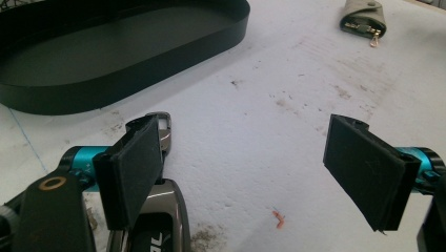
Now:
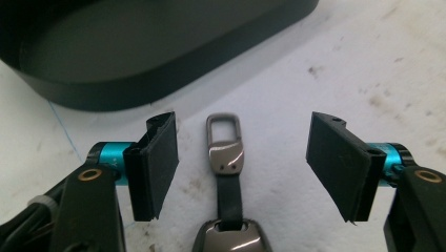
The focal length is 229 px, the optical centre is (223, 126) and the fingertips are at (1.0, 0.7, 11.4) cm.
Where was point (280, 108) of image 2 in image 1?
[205, 109]
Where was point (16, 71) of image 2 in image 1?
out of view
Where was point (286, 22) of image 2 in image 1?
[216, 49]
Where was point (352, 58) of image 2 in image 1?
[266, 74]
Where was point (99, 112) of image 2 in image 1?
[54, 115]
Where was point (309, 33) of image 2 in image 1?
[235, 57]
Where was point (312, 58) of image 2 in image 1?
[235, 74]
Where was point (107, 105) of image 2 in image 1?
[62, 108]
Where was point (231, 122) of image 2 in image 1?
[165, 119]
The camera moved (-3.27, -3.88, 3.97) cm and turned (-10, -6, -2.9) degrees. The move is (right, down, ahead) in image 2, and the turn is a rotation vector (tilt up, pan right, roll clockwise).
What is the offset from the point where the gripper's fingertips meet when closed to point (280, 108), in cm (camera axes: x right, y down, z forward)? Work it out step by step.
In image 1: (205, 109)
Lens distortion: small
Corrected for the turn = (205, 109) rotated by (10, 6, 2.9) degrees = (231, 68)
Disparity in x = 231 - 280 = -49 px
Pixels from centre = 231 - 223 = 8 px
Depth = (focal length * move right - pixels from centre * move ahead) / disparity = (229 * (-3.27) - 8 * 3.97) / (-49) = (-748.83 - 31.76) / (-49) = -780.59 / (-49) = 15.9 cm
Right of the camera = (x - centre x) * depth / focal length = (280 - 223) * 15.9 / 229 = 4.0 cm
Down from the camera = (y - centre y) * depth / focal length = (108 - 126) * 15.9 / 229 = -1.2 cm
Offset = (right, down, depth) - fingertips = (4.0, -1.2, 15.9) - (1.0, 0.7, 11.4) = (3.0, -1.9, 4.5) cm
Is that point where the fingertips would close? no
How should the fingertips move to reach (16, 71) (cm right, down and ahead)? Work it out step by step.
In image 1: out of view, so can't triangulate
Depth ≈ 13.5 cm
Right of the camera = (x - centre x) * depth / focal length = (16 - 223) * 13.5 / 229 = -12.2 cm
Down from the camera = (y - centre y) * depth / focal length = (71 - 126) * 13.5 / 229 = -3.2 cm
Offset = (right, down, depth) - fingertips = (-12.2, -3.2, 13.5) - (1.0, 0.7, 11.4) = (-13.2, -3.9, 2.1) cm
Is that point where the fingertips would close? no
